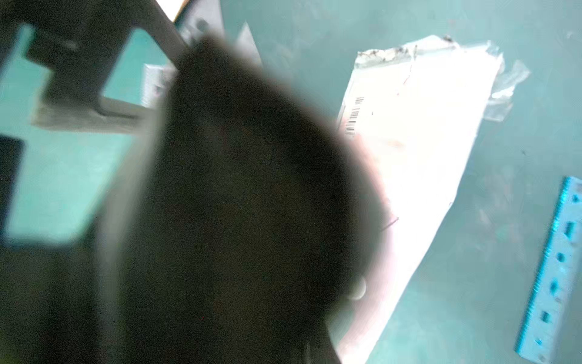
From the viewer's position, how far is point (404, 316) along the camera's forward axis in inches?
6.99

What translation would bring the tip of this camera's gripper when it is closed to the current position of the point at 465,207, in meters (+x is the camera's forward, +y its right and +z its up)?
(0.090, 0.151, 0.027)

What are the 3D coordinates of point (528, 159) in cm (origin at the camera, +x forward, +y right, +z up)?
(19.1, 22.0, 1.8)

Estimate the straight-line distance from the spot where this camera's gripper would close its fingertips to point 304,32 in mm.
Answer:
194

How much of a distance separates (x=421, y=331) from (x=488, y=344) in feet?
0.203

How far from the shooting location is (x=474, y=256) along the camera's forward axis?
0.183 meters

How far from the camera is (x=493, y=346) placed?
0.180 meters

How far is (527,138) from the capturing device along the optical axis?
191 mm

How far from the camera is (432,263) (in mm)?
181

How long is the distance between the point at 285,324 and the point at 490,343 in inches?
8.94

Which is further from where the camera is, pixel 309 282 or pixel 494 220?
pixel 494 220

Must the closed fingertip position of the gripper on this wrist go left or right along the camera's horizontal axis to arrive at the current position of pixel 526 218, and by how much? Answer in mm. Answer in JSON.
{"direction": "right", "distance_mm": 210}

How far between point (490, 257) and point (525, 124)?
12.1 cm

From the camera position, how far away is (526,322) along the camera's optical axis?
18.2 centimetres

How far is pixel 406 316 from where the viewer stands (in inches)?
7.00

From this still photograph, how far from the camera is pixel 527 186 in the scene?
190 mm

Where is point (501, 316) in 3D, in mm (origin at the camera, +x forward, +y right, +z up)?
(182, 185, -114)

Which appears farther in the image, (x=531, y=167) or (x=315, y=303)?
(x=531, y=167)

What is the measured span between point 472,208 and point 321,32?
201mm

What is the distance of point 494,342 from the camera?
18.0 centimetres

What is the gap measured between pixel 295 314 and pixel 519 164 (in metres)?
0.247

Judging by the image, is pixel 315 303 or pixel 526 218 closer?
pixel 315 303

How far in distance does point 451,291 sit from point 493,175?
0.106 metres

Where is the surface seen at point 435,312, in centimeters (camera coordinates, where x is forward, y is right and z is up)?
(17.9, 12.5, -10.9)
